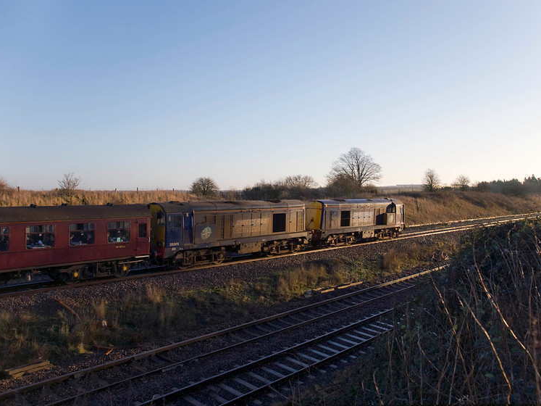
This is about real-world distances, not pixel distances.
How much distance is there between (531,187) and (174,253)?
73523 mm

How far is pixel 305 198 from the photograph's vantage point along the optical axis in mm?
46999

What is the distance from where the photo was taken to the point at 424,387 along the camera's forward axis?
4789mm

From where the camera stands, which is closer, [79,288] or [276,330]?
[276,330]

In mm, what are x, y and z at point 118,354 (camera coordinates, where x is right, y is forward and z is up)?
(-3956, 9285, -3931)

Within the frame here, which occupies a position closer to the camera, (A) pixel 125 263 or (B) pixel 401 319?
(B) pixel 401 319

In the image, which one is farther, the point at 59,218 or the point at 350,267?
the point at 350,267

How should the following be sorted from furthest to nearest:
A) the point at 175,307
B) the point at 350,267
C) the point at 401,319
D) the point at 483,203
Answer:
the point at 483,203, the point at 350,267, the point at 175,307, the point at 401,319

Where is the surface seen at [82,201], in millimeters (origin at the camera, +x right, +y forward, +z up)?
(-14872, 28217, 77)

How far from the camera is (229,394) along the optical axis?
295 inches

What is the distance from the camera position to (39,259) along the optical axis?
13.6m

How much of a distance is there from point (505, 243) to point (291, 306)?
323 inches

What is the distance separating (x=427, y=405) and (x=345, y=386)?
6.17 ft

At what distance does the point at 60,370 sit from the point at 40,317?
3.18 metres

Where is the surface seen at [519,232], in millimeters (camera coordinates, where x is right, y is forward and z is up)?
(4737, 6732, -560)

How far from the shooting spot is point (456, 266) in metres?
6.94

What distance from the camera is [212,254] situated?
19100mm

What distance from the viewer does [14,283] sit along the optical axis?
14.5 meters

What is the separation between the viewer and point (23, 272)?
1372 cm

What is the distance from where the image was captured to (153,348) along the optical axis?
31.4 feet

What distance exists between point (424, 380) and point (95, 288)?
12530 mm

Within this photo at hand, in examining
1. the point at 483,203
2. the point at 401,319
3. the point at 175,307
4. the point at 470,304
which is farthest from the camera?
the point at 483,203

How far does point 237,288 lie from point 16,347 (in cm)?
752
